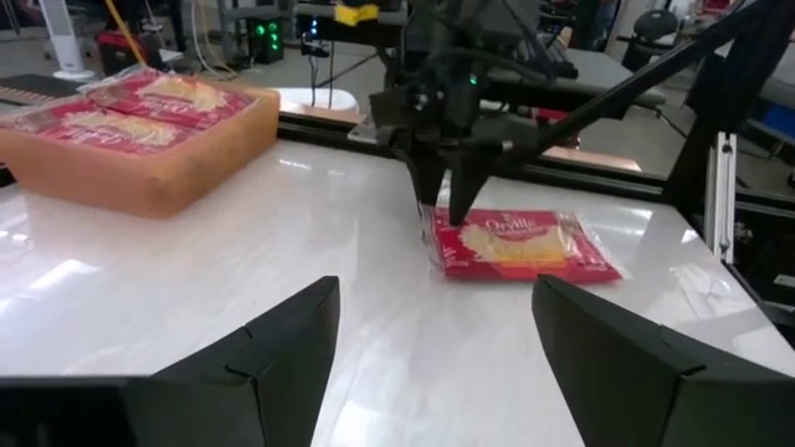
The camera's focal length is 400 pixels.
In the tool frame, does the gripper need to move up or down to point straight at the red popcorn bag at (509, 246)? down
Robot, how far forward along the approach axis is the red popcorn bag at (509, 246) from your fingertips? 243 mm
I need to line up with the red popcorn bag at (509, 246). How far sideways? 88 mm right
